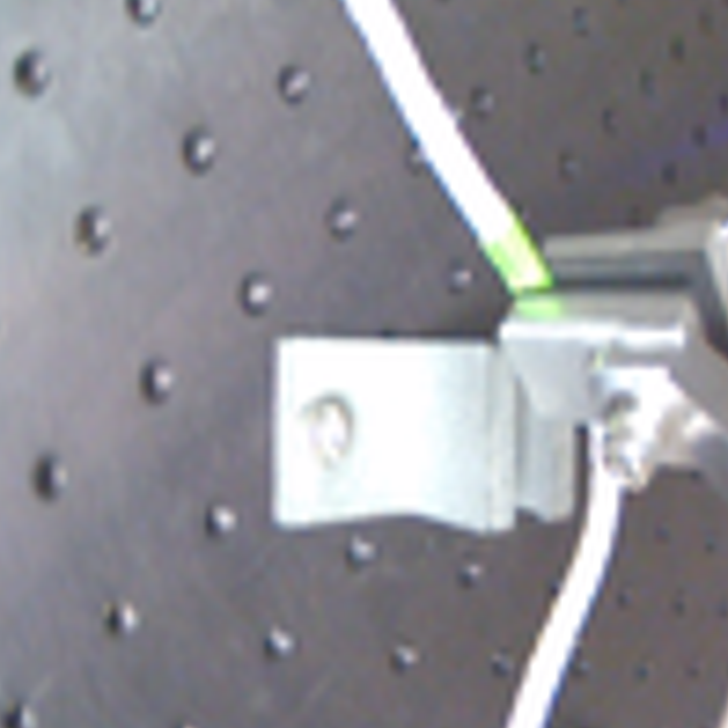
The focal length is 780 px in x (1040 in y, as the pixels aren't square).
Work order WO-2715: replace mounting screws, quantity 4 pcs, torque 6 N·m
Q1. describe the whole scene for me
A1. A dark grey surface with rows of small holes or bumps fills the background. Near the middle is a pale metal plate with one round hole, joined to or next to a silver block-like assembly that runs toward the right edge. A white strand with a green band comes down from the top to the assembly, and another white strand leads from it to the bottom of the frame.

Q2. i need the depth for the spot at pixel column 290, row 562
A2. roughly 16.1 centimeters

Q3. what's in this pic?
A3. A blurry close-up of a silver metal bracket and clamp-like part with white cable-like pieces, against a dark surface dotted with a regular pattern of small spots.

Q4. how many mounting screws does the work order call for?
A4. It calls for 4 pcs.

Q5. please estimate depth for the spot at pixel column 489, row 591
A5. roughly 19.4 centimeters

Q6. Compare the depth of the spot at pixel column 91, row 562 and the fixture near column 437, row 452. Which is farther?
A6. the fixture near column 437, row 452

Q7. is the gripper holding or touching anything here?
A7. I can't tell, as no part in view is clearly a gripper finger.

